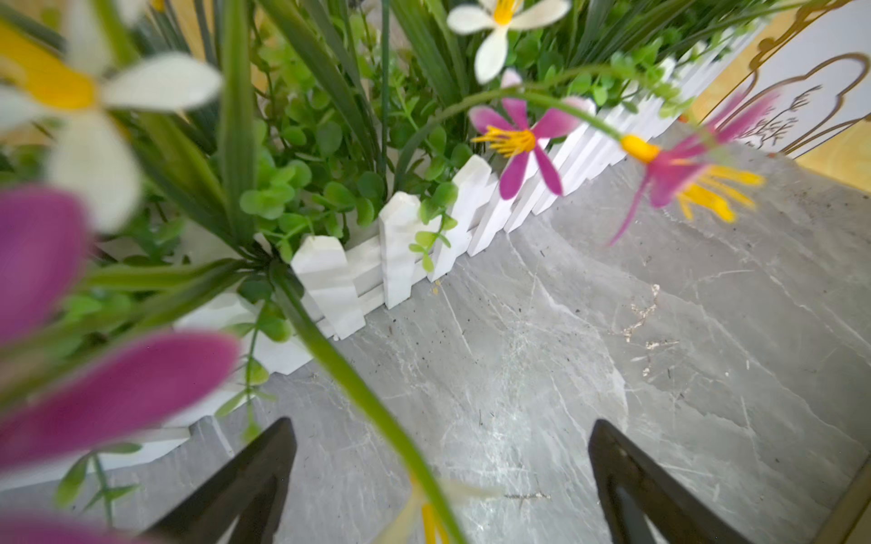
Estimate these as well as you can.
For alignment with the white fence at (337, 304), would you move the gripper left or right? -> Pretty sure it's left.
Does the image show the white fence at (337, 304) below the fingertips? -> No.
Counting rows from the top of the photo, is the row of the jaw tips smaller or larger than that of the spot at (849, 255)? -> The row number is larger for the jaw tips.
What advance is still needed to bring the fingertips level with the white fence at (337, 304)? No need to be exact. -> Around 0.06 m forward.
